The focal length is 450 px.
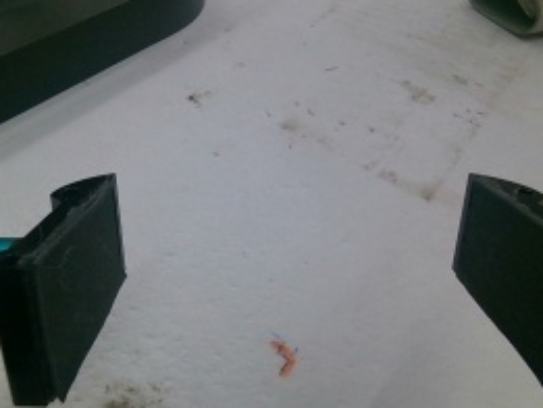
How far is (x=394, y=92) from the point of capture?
0.24m

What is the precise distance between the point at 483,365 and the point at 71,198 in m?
0.13

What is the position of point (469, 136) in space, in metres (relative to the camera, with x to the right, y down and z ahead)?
(0.094, -0.032, 0.219)

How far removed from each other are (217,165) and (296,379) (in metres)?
0.10

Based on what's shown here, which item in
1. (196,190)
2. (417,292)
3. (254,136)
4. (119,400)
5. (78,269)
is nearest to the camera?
(78,269)

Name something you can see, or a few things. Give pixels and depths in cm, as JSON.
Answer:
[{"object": "orange scrap", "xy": [286, 357], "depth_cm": 13.6}]

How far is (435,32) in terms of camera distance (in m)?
0.30

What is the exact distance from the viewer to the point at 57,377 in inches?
2.87

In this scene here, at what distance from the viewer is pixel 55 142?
19.6cm

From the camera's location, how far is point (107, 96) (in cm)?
22.3

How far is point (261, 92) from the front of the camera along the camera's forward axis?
23.4cm

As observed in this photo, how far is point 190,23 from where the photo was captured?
0.28 m

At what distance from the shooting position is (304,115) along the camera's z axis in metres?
0.22

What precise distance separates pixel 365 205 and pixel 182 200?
0.239 feet

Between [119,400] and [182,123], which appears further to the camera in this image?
[182,123]

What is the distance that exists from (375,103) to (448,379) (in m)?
0.14

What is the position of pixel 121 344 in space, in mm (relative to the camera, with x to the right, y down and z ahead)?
(-45, 42, 135)

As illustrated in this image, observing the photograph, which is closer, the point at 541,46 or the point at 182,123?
the point at 182,123
